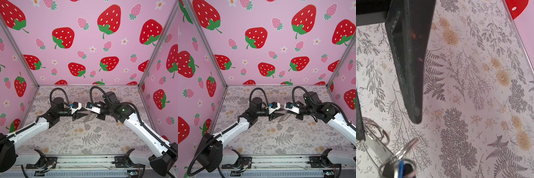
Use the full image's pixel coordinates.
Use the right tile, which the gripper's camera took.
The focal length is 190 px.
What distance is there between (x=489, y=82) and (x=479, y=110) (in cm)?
8.2

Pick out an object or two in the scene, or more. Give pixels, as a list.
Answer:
- key (377,148)

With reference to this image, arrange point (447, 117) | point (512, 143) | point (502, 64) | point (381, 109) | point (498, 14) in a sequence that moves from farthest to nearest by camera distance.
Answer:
1. point (498, 14)
2. point (502, 64)
3. point (512, 143)
4. point (447, 117)
5. point (381, 109)

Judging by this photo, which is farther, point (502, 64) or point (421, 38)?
point (502, 64)

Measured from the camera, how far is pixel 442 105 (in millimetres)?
436

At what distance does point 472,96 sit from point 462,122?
0.225 feet

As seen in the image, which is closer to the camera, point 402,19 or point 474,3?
point 402,19

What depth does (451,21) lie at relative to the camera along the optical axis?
521 millimetres

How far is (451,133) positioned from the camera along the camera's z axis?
428 mm

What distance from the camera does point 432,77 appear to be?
44.1 cm

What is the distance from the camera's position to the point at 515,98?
0.55 meters

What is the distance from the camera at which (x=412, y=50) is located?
3.77 inches

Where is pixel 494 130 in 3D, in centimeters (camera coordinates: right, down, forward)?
(10.6, 8.7, 48.8)

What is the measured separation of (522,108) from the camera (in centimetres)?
55.2

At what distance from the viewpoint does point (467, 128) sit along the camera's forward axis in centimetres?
45.3

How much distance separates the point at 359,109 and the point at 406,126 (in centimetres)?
29.8

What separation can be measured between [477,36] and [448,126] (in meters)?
0.26

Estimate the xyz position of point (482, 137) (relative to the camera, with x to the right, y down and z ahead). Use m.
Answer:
(0.077, 0.098, 0.467)
